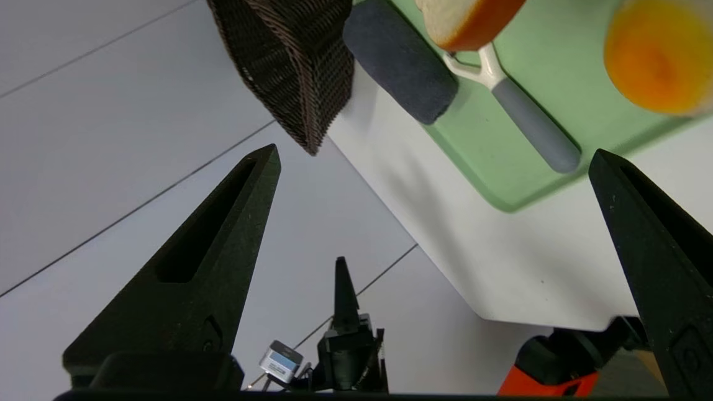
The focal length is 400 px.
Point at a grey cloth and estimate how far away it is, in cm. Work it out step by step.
Position in the image: (394, 54)
Opposite edges: (351, 9), (445, 109)
Apparent size = √((445 - 351)² + (109 - 9)²) = 137 px
Physical size ≈ 12.7 cm
Distance = focal length × physical size / apparent size = 400 × 12.7 / 137 = 37.1 cm
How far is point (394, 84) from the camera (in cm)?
36.7
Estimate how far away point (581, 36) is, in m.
0.239
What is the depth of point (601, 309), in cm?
41.3
